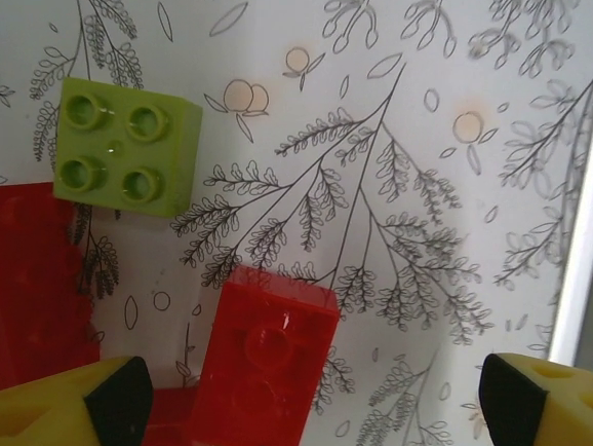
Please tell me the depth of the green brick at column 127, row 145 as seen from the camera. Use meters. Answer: approx. 0.10 meters
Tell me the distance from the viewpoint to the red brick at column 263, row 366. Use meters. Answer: approx. 0.11 meters
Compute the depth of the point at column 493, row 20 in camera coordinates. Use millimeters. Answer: approx. 114 millimeters
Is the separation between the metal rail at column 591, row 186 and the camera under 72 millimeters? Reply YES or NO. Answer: NO
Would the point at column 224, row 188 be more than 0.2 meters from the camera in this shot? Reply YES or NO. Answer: NO
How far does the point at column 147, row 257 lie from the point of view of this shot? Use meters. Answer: approx. 0.13 meters
